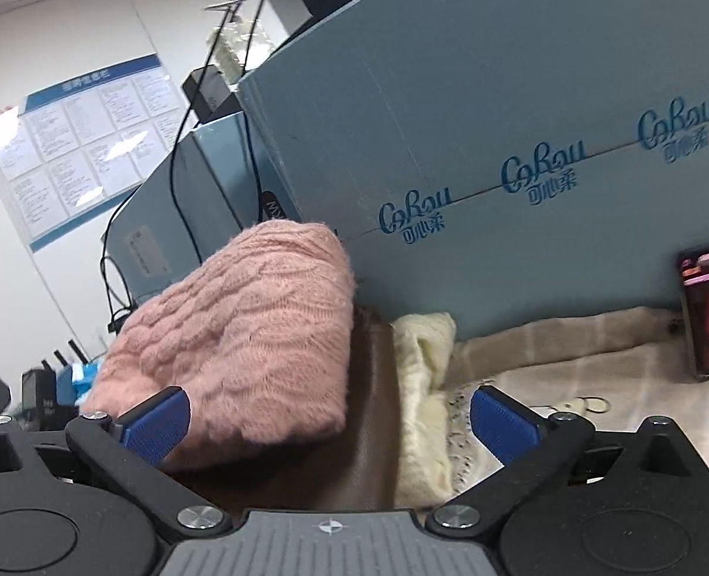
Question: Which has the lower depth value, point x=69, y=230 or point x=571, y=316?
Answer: point x=571, y=316

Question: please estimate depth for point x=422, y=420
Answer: 0.224 m

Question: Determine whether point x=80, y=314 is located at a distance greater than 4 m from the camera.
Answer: nope

